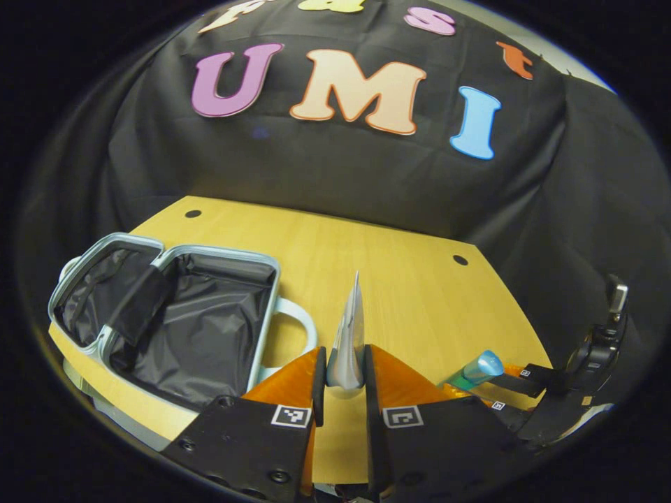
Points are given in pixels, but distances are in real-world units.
Query: What is the Euclidean distance between the spot at (314, 290) and the spot at (164, 198)? Answer in a sentence.
Result: It's about 75.7 cm.
Query: The spot at (314, 290) and the spot at (302, 215): which is further from the camera? Answer in a sentence.
Result: I think the spot at (302, 215).
Query: does the spot at (298, 133) sit further than 20 cm away from the lens
Result: yes
Query: So how far away from us is the spot at (162, 308) in this picture? Tell me briefly.
Result: Estimated at 28.8 cm.
Query: Which of the two, the spot at (164, 198) or the spot at (173, 352), is further from the camera? Answer in a sentence.
Result: I think the spot at (164, 198).
Query: What distance is the spot at (257, 204) from the camera at? Tell me briefly.
Result: 72.1 cm from the camera.
